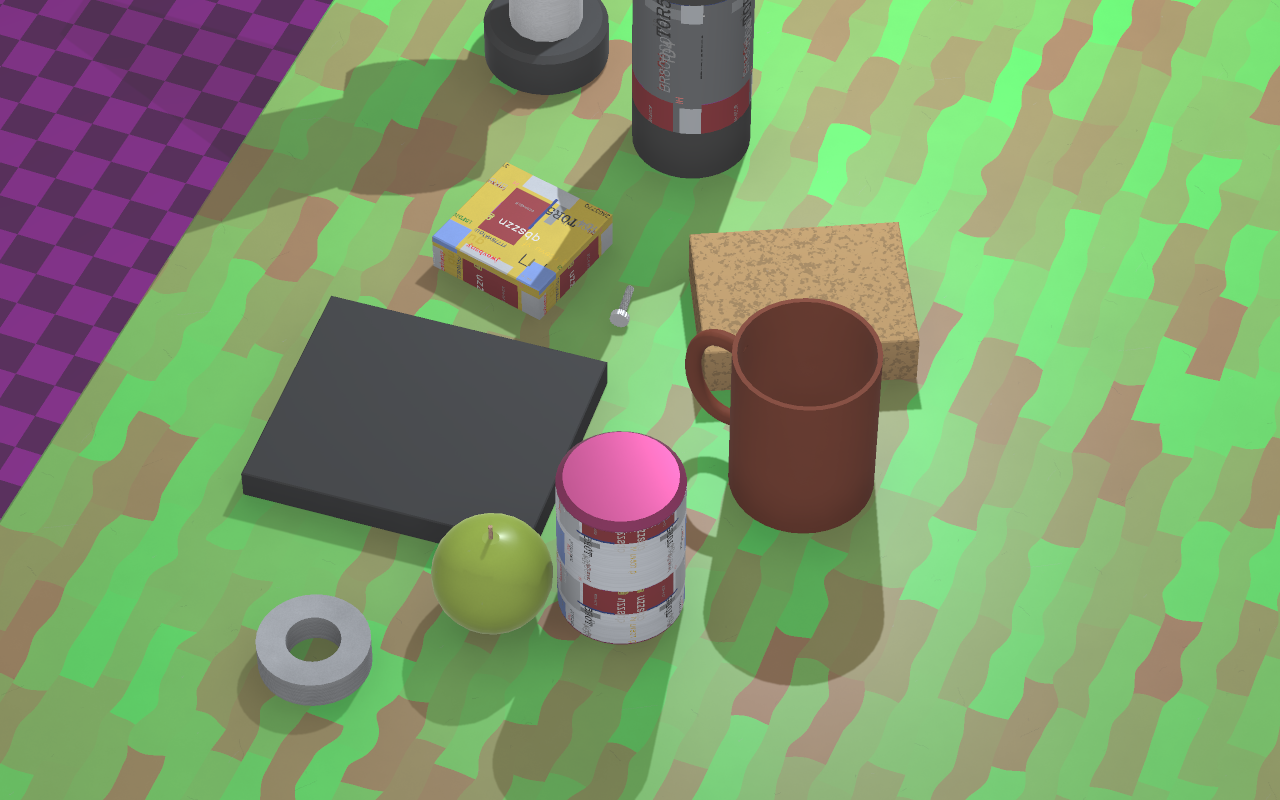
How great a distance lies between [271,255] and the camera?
2542 millimetres

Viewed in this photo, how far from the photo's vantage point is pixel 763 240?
250.2 cm

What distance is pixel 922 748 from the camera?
7.516 feet

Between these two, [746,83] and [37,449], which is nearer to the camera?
[746,83]

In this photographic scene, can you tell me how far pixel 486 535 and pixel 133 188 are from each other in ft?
4.40

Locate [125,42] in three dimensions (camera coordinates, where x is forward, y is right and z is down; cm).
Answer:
(369.7, -46.8, -32.5)

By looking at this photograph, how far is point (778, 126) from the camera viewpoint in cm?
261.8

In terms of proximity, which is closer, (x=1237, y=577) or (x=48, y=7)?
(x=1237, y=577)

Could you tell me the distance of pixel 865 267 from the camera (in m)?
2.49

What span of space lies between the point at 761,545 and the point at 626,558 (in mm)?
138

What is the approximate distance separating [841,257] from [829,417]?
0.20 meters

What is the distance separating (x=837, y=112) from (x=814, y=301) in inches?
11.46

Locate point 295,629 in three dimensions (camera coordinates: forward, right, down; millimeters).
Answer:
(2328, -197, 132)

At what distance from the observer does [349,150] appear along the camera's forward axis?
260.3 centimetres

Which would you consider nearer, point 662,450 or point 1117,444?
point 662,450

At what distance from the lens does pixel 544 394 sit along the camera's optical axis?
8.001 ft

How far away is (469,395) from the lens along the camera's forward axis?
243.8 centimetres
